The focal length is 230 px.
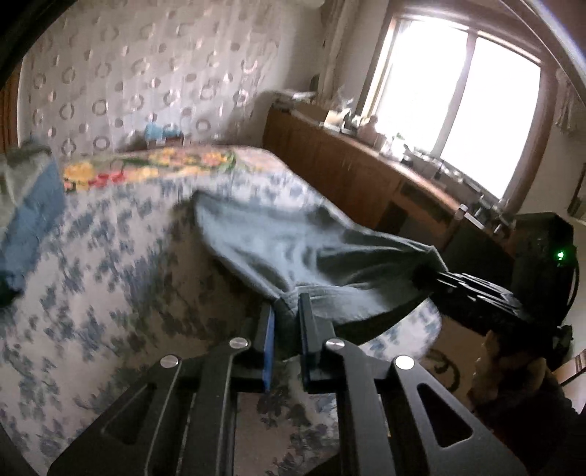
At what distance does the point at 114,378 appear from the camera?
0.128 m

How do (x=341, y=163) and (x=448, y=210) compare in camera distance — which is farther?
(x=341, y=163)

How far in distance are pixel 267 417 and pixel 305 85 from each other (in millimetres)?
2604

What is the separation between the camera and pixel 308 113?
173.1cm

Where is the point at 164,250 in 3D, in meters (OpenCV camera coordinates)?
(-0.155, 0.005, 0.258)

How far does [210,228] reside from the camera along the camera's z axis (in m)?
0.257

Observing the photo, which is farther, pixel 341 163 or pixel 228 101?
pixel 228 101

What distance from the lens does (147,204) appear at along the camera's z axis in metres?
0.318

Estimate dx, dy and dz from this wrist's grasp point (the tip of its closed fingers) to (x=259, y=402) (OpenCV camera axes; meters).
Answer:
(-0.023, 0.097, 0.027)

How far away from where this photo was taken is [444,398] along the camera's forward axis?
0.044m

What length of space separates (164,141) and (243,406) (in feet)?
6.173

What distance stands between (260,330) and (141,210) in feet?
1.059

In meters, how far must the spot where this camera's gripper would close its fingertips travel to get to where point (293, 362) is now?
0.099

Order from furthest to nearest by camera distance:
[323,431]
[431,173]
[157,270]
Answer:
1. [431,173]
2. [157,270]
3. [323,431]

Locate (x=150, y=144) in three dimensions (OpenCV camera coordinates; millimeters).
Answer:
(-1056, -797, 1397)

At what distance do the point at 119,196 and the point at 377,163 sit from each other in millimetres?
1400

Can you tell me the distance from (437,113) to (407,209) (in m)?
0.939

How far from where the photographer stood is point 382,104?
1606 millimetres

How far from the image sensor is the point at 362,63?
4.860 feet

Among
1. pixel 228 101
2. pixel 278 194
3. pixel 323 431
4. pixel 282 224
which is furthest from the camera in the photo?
pixel 228 101

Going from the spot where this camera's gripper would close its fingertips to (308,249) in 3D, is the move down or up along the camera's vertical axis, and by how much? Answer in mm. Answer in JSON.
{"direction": "up", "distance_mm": 31}

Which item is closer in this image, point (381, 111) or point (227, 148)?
point (227, 148)

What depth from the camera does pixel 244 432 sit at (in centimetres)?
13.3

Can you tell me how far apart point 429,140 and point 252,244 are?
184.0 cm

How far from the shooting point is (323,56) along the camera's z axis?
5.436 feet

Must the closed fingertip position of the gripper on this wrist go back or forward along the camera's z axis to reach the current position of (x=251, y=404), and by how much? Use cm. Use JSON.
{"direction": "forward", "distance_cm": 2.5}

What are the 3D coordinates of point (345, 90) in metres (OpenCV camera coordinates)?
(0.556, -1.478, 1.724)
